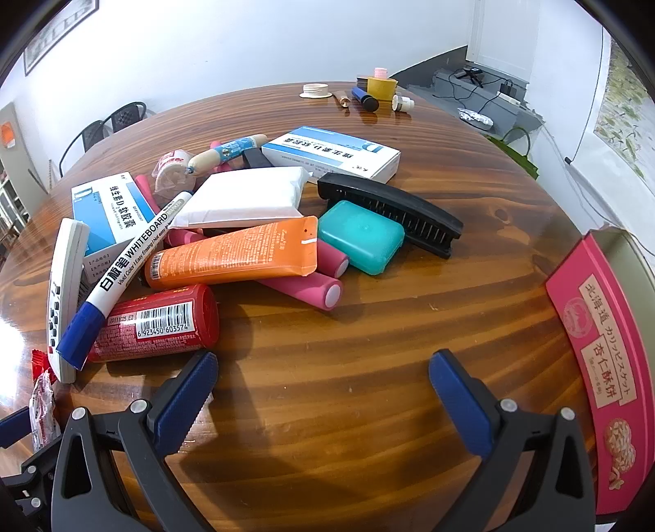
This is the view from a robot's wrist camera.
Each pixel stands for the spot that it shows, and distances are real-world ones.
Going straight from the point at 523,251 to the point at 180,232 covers 25.8cm.
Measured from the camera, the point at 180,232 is 13.9cm away.
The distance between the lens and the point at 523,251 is 16.1cm.
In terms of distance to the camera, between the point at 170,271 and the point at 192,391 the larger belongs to the point at 170,271.
